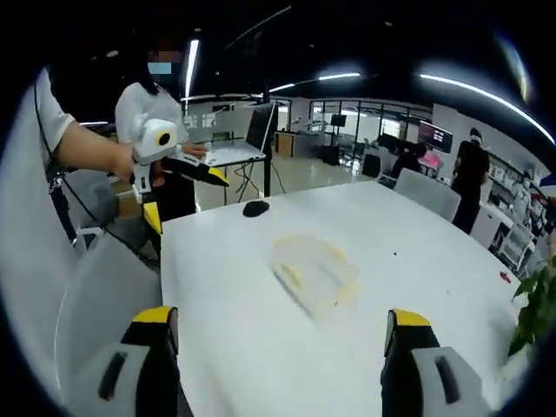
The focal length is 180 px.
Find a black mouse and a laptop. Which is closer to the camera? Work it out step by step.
Black mouse: at (255, 208), depth ≈ 61.8 cm
Laptop: at (235, 148), depth ≈ 91.6 cm
Comparison: 61.8 < 91.6
Closer: black mouse
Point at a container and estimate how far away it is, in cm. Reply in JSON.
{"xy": [314, 270], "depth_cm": 41.0}
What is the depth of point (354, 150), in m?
4.855
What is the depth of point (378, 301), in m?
0.324
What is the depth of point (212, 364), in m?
0.209
